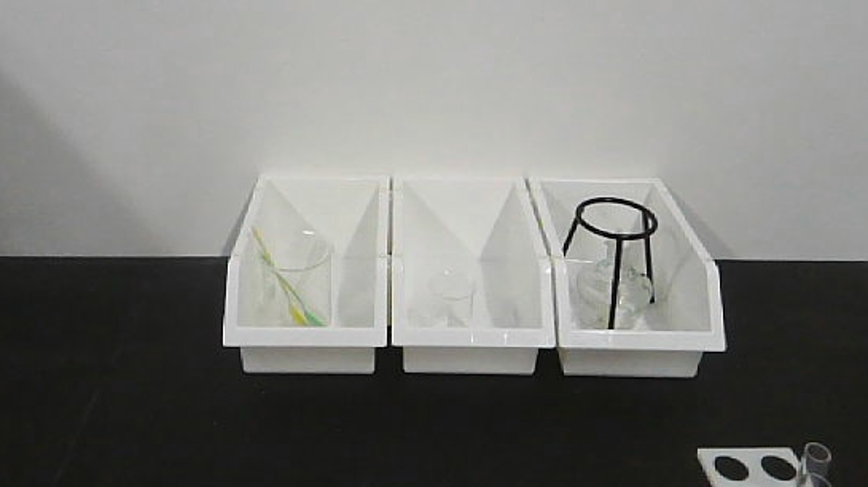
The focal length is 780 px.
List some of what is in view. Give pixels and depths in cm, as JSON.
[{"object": "small clear glass beaker", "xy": [449, 299], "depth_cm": 86.6}]
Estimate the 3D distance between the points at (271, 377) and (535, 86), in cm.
42.0
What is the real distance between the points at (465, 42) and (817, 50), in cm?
38.5
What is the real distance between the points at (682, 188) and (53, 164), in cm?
74.6
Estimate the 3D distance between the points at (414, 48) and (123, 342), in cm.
44.4
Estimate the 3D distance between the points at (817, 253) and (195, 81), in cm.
77.2
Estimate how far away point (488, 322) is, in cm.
85.0
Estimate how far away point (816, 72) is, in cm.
86.5
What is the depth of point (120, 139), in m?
0.91
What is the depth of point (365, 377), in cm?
77.6
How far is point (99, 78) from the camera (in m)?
0.88
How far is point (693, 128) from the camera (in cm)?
90.2
